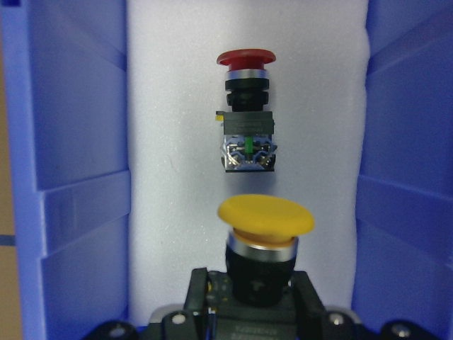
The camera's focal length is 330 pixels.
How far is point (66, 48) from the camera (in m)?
0.16
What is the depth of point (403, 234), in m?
0.18
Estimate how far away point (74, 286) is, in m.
0.17
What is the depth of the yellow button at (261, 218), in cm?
14.1
